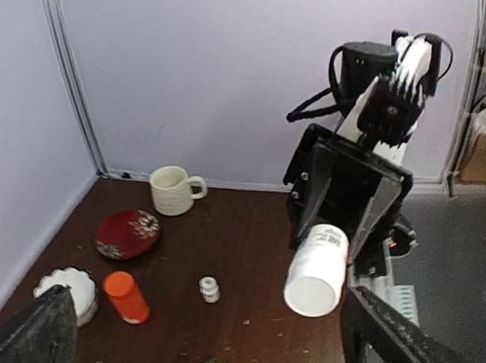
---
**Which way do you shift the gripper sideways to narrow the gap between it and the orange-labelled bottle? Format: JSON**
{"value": "left"}

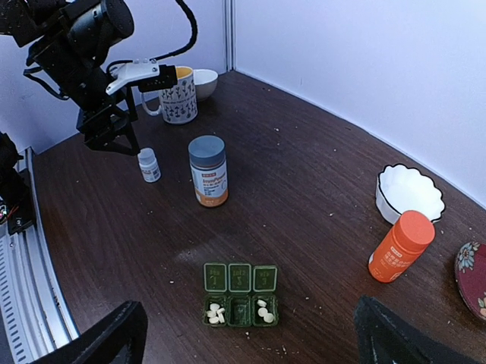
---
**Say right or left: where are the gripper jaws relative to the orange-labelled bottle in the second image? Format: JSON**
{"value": "left"}

